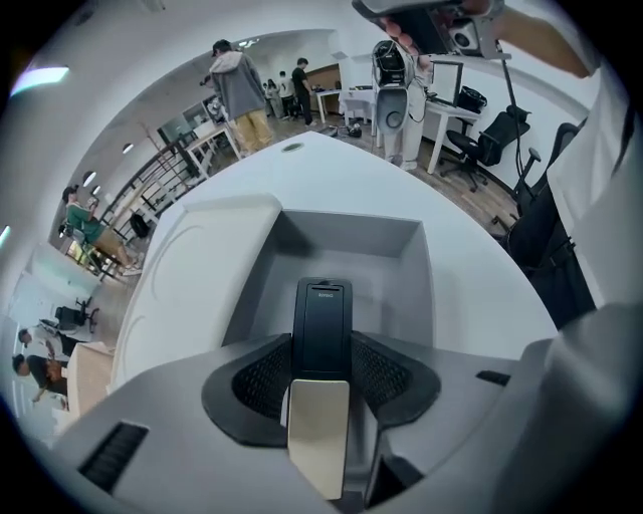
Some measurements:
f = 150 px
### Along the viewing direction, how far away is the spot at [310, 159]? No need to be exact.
12 in

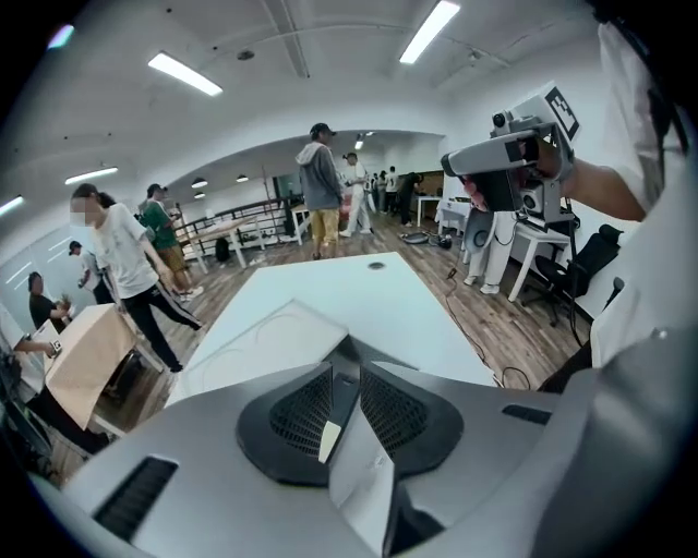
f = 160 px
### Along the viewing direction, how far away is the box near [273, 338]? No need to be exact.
10 in

